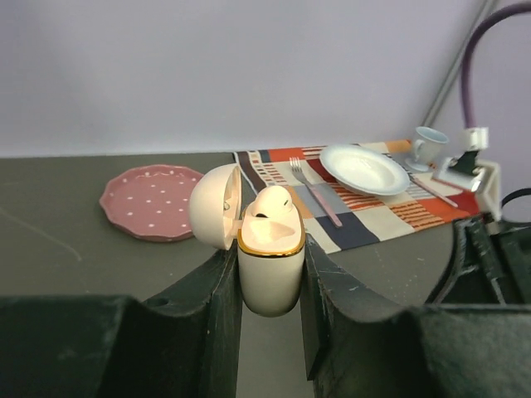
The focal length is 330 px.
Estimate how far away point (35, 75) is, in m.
0.549
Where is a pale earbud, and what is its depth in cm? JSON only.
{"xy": [274, 202], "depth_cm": 12.5}
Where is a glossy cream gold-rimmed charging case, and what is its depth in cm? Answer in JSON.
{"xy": [270, 242], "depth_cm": 10.7}
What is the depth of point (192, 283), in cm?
9.0
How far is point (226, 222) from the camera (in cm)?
11.0
